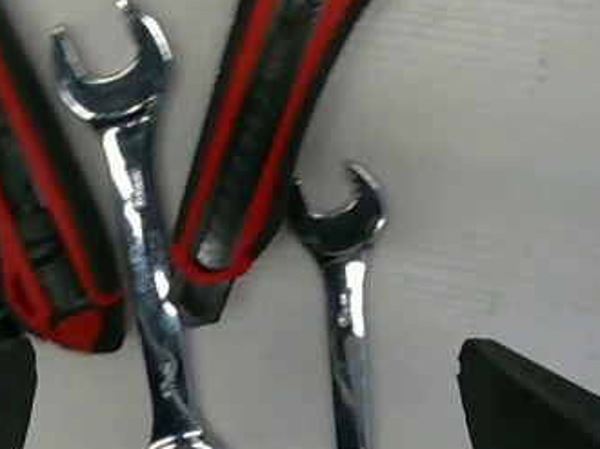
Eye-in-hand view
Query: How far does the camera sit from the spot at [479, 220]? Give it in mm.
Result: 237
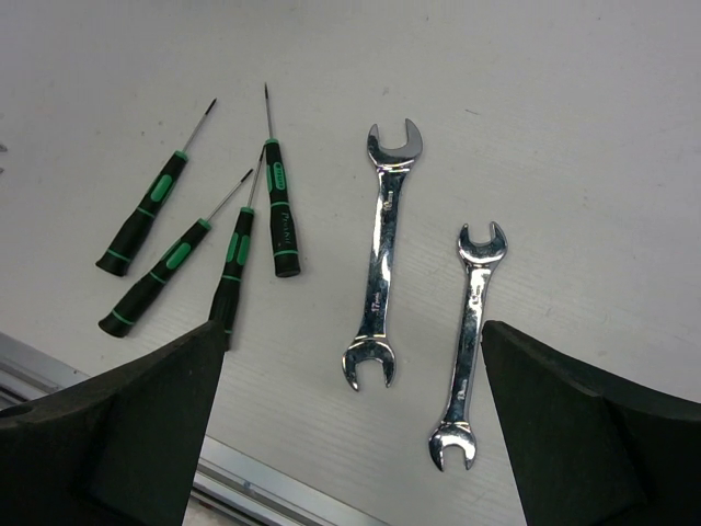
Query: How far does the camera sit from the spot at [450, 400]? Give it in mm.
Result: 267
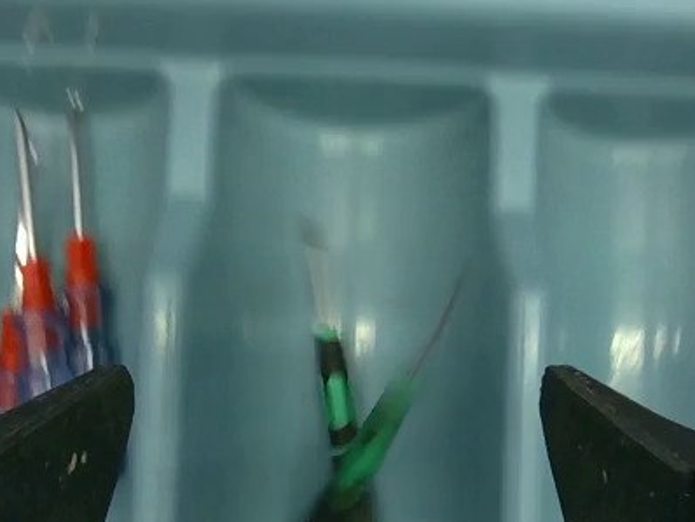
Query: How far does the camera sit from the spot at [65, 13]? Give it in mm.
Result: 224
